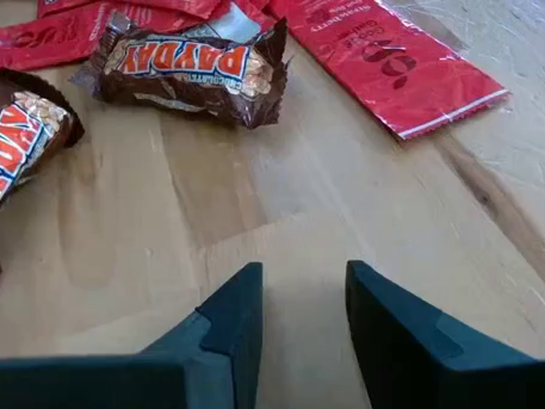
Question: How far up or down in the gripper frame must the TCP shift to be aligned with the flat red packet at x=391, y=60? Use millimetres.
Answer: up by 59

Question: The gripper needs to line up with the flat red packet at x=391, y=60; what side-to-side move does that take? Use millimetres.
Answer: right by 36

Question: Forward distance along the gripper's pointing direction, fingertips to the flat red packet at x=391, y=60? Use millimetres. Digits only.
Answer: 72

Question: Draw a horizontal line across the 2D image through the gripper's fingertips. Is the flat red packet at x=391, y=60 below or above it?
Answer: above

